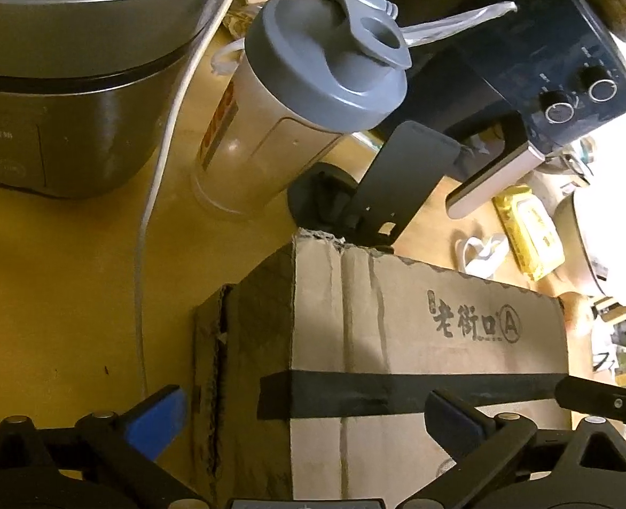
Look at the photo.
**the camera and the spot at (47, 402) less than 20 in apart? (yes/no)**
yes

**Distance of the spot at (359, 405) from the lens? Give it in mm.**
approx. 143 mm

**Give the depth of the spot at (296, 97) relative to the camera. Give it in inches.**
approx. 7.0 in

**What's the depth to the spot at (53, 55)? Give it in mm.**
approx. 112 mm

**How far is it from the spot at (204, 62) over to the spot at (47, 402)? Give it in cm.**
approx. 32.6 cm

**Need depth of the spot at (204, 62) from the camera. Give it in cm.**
approx. 34.9 cm

